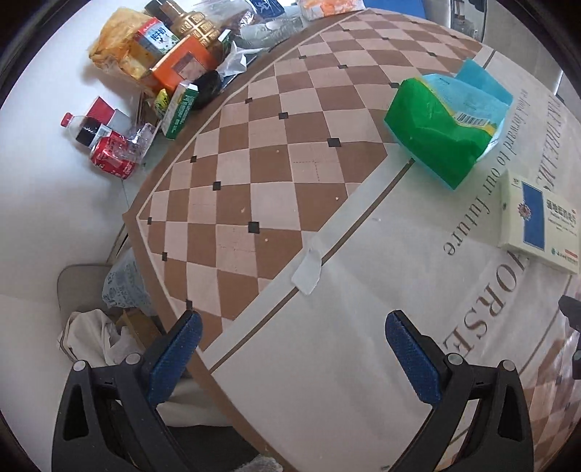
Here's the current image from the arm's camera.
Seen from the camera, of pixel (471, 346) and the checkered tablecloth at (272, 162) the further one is the checkered tablecloth at (272, 162).
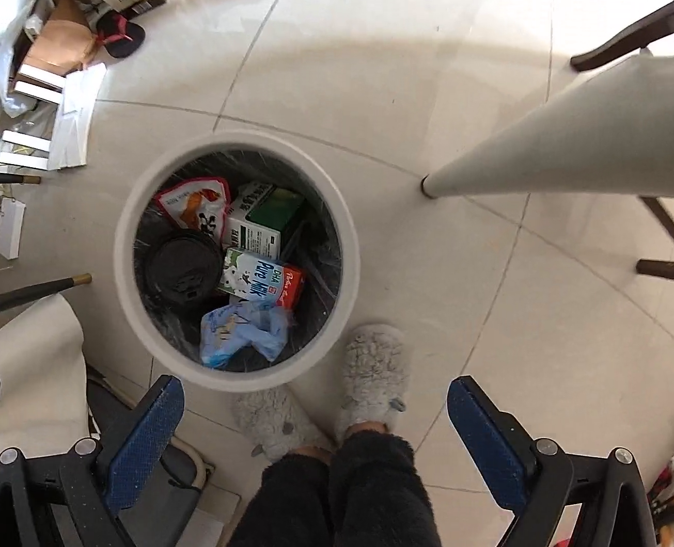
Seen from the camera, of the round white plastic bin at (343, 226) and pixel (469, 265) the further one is pixel (469, 265).
